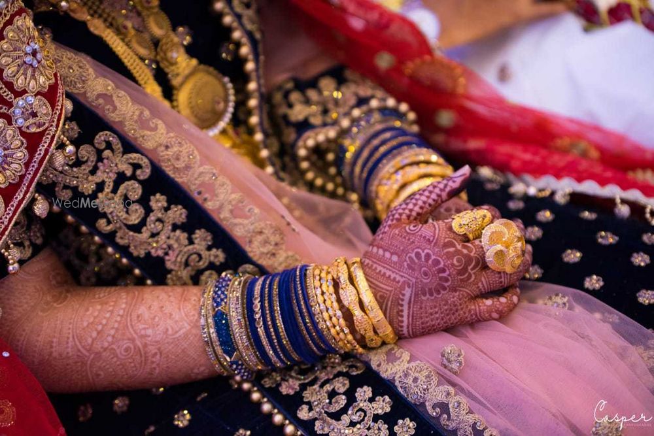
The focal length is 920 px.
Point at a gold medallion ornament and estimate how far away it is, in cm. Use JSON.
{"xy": [205, 99], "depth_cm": 75.9}
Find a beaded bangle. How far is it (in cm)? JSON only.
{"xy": [225, 328], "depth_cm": 62.9}
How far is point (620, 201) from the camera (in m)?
0.748
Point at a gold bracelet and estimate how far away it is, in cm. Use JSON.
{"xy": [241, 325], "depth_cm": 62.5}
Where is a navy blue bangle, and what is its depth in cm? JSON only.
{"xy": [254, 323], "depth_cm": 62.5}
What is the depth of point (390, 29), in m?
0.826
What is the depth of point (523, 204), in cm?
76.4
